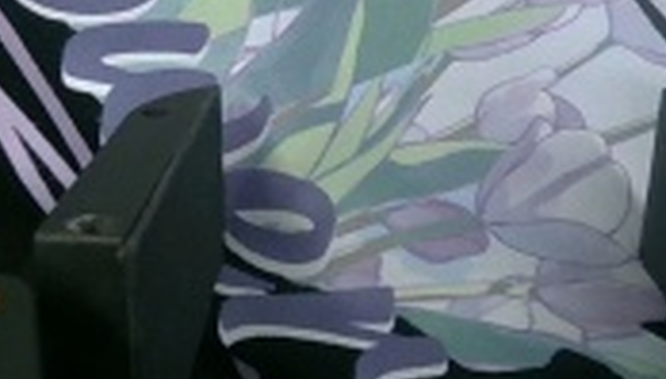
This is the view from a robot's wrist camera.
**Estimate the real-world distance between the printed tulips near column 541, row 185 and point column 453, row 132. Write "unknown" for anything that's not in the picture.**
12 mm

